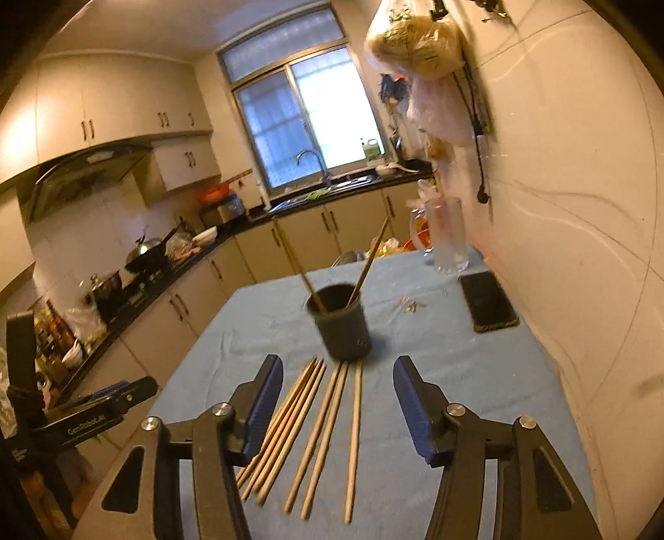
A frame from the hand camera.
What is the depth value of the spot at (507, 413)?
about 222 millimetres
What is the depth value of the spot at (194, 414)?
about 360 millimetres
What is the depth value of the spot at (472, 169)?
about 678 millimetres
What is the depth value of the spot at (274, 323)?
about 545 millimetres
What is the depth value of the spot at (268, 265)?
about 1831 millimetres
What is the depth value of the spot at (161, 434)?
about 61 millimetres
